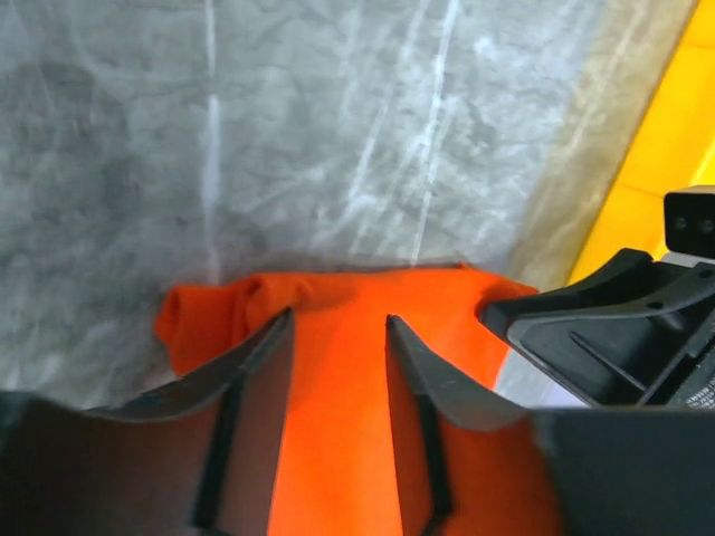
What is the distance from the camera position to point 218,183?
0.123 meters

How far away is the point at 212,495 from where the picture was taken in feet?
0.225

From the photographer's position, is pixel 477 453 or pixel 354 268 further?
pixel 354 268

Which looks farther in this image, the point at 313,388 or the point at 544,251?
the point at 544,251

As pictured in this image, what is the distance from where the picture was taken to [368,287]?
183 millimetres

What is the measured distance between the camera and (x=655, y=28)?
1.055 feet

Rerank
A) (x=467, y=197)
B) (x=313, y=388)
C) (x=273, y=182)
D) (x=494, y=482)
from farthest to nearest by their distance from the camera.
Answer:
(x=467, y=197), (x=313, y=388), (x=273, y=182), (x=494, y=482)

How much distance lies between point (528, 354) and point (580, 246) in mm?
259

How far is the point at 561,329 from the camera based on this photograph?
0.759 feet

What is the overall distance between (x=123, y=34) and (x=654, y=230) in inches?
17.30

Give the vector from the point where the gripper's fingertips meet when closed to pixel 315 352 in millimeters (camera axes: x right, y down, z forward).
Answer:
(-10, 14, 20)

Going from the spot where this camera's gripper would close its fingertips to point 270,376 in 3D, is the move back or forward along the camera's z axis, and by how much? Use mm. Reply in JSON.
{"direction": "back", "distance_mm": 41}

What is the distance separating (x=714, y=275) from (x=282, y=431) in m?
0.238

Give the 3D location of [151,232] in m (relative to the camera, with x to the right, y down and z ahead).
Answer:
(-0.054, -0.010, 0.116)

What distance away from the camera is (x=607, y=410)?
1.33 inches

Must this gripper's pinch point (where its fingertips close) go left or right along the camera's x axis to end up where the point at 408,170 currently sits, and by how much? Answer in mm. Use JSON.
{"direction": "right", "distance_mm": 28}

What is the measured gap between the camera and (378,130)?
0.525 feet

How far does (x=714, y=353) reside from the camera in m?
0.233

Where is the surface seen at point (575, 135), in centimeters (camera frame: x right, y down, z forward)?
(15.3, -9.4, 30.2)

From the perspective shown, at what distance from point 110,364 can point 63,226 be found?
44 millimetres

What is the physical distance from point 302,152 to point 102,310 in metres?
0.074

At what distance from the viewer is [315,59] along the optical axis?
0.421 ft

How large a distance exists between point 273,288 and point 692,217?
0.273 metres

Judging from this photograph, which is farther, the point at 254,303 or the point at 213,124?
the point at 254,303

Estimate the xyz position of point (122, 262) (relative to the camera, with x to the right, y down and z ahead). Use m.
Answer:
(-0.061, -0.002, 0.114)

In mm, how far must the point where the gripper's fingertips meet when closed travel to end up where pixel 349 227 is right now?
42

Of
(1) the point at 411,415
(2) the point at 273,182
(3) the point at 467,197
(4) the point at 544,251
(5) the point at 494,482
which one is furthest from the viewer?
(4) the point at 544,251
